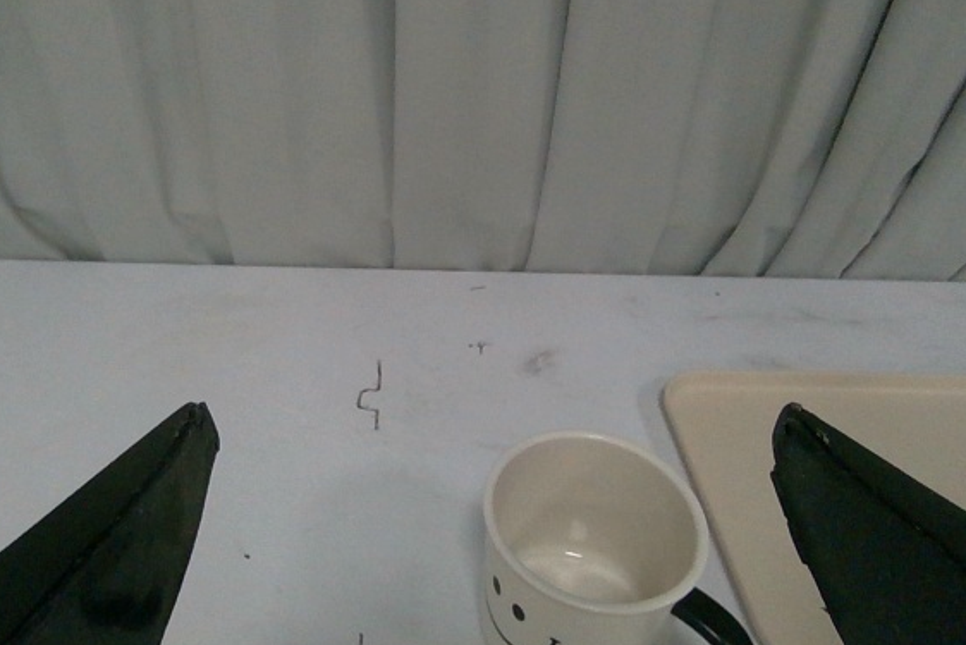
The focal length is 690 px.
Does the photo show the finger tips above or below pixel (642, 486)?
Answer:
above
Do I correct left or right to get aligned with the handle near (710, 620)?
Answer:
right
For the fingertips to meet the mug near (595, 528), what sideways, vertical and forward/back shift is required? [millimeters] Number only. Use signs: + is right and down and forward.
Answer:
(+88, +239, +171)
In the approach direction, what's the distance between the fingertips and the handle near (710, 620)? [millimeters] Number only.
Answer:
86
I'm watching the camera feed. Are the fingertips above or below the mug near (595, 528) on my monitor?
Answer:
above
